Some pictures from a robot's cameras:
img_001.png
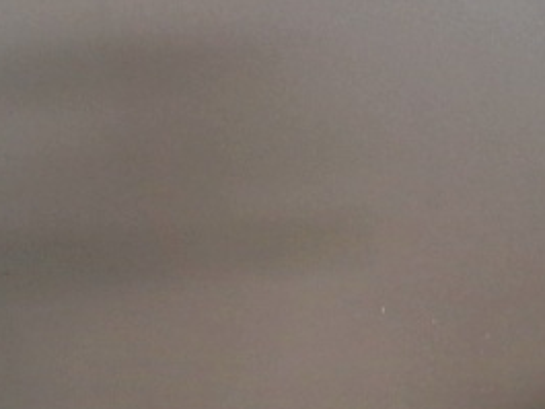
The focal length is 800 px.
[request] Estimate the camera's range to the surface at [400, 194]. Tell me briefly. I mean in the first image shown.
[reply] Looks like 43.8 cm.
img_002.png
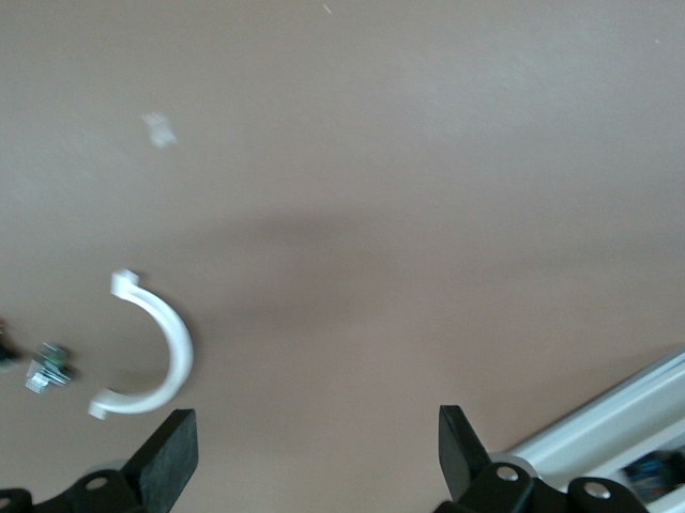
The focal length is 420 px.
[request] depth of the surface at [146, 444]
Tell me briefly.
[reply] It's roughly 12.4 cm from the lens.
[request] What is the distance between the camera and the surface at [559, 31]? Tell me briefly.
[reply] About 40.0 cm.
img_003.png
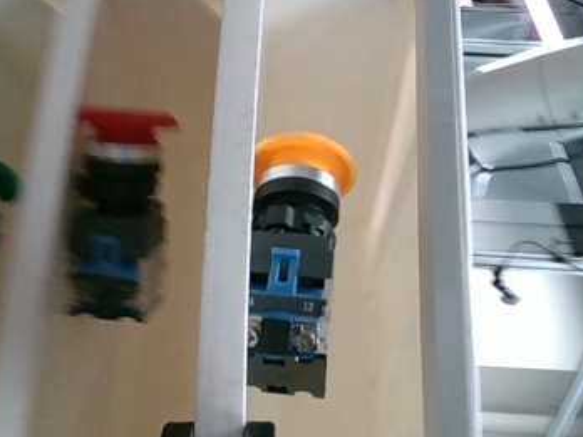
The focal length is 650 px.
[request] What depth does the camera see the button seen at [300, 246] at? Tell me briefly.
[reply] The depth is 19.5 cm.
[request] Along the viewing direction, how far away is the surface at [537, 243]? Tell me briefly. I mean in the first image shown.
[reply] Around 44.5 cm.
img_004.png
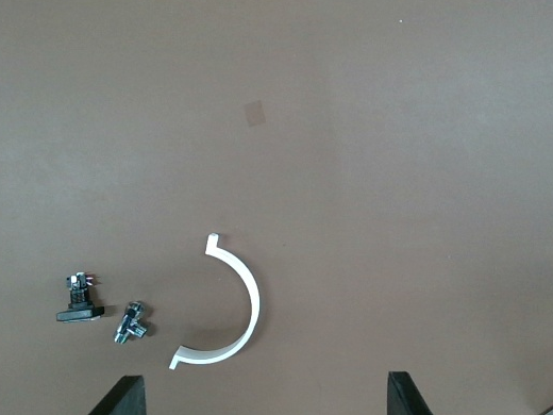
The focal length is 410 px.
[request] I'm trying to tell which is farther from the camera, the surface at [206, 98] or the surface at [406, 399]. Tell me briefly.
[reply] That's the surface at [206, 98].
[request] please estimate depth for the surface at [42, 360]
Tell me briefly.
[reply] Maybe 59.2 cm.
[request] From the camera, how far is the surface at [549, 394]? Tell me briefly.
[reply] Approximately 52.6 cm.
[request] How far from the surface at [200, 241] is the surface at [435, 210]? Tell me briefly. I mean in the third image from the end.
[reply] My estimate is 26.4 cm.
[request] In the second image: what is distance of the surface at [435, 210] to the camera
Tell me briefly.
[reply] 45.0 cm.
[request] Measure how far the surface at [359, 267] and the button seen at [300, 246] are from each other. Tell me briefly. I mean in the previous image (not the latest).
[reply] Close to 8.5 cm.
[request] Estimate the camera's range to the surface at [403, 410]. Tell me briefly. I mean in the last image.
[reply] Maybe 12.1 cm.
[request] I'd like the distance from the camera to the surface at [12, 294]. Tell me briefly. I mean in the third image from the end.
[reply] Looks like 49.8 cm.
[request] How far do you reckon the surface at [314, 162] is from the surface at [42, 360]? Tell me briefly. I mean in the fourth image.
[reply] My estimate is 47.8 cm.
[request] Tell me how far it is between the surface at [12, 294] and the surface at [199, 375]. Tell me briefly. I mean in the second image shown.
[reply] It's about 24.5 cm.
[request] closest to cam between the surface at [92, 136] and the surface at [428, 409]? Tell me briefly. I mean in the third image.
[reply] The surface at [428, 409] is closer to the camera.
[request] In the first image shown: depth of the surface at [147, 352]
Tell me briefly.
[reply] That's 47.0 cm.
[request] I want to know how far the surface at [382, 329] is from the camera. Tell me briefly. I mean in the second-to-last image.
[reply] Roughly 26.2 cm from the viewpoint.
